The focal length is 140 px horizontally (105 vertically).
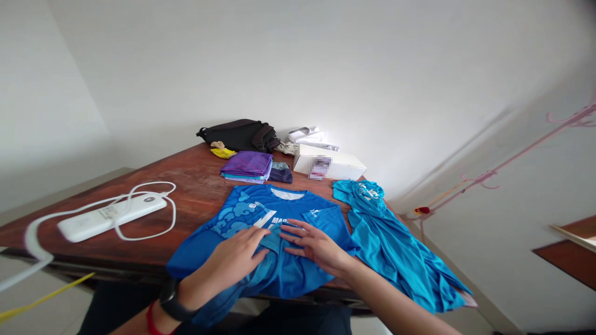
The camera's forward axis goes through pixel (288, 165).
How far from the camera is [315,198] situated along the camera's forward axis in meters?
0.558

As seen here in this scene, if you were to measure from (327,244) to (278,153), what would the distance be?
73.3 cm

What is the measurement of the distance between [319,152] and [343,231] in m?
0.470

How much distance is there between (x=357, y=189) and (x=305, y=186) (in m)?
0.240

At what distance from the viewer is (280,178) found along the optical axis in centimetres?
60.0

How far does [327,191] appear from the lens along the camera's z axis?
0.622 meters

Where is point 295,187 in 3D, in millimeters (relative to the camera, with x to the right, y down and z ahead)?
(28, 120, 596)

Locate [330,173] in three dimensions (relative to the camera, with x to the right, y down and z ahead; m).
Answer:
(0.198, 0.052, 0.677)

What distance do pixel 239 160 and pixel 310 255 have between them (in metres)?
0.482

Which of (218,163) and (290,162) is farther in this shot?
(290,162)

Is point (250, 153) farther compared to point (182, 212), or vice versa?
point (250, 153)

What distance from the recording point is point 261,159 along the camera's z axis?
2.197 feet

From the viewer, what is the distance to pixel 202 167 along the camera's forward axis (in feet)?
1.982

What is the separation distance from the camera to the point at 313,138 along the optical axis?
973mm

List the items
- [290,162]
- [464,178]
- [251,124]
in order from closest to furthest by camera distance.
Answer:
1. [290,162]
2. [251,124]
3. [464,178]

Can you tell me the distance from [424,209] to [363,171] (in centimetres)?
119.4

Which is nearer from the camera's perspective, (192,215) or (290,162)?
(192,215)

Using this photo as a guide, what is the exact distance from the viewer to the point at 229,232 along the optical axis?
13.94 inches

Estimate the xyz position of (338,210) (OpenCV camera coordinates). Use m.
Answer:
(0.178, 0.212, 0.515)

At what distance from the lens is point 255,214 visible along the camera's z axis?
421mm

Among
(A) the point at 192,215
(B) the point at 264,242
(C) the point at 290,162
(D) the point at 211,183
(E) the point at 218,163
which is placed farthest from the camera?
(C) the point at 290,162

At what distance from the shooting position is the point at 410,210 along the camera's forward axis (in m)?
1.506

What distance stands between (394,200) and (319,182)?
140.0 centimetres
